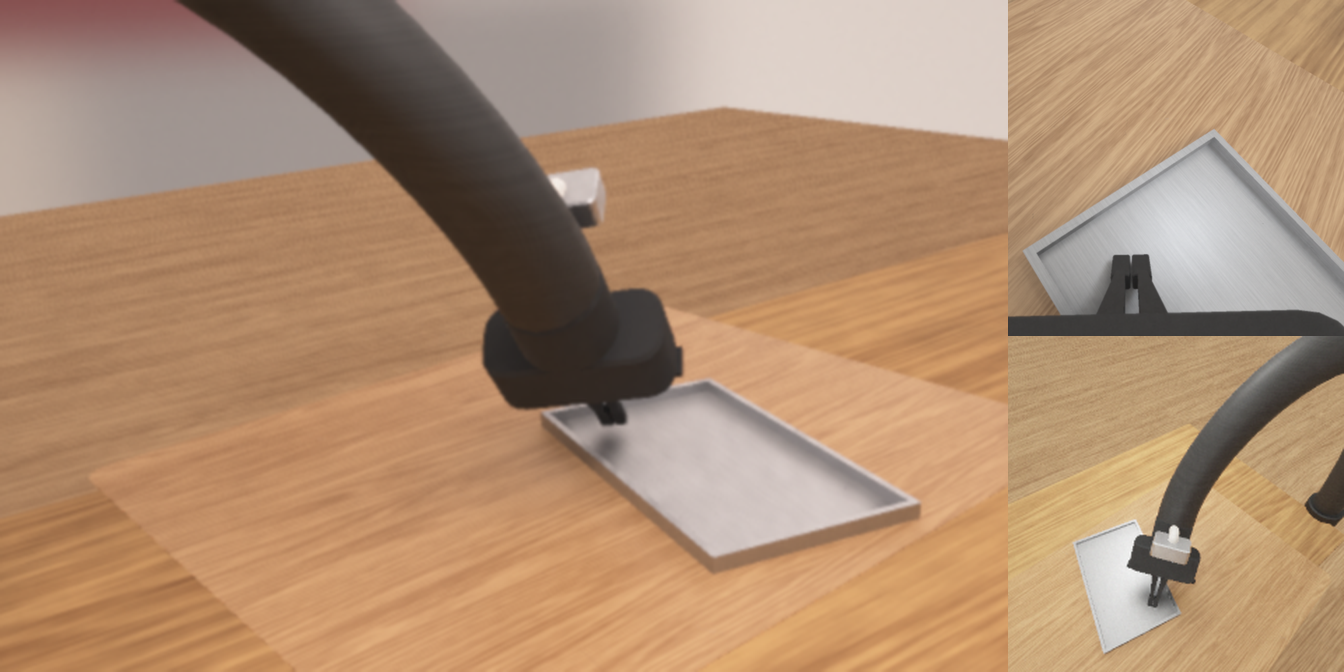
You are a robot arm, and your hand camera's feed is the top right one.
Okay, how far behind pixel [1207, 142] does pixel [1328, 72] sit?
The distance from the camera to pixel [1328, 72] exceeds that to pixel [1207, 142] by 9.5 centimetres.

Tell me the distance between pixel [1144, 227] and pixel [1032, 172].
Going straight from pixel [1144, 227] to pixel [1032, 172] covers 7.8 centimetres.

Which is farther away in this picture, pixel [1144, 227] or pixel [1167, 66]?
Between pixel [1144, 227] and pixel [1167, 66], the one lying at greater depth is pixel [1167, 66].

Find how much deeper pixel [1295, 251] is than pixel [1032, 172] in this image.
Along the optical axis, pixel [1295, 251] is offset behind pixel [1032, 172] by 2.6 centimetres.

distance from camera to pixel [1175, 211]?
From where the picture was taken, pixel [1175, 211] is about 18.2 centimetres away.

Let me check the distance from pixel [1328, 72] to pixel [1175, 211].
The vector from pixel [1328, 72] to pixel [1175, 211] has a length of 22.6 centimetres.

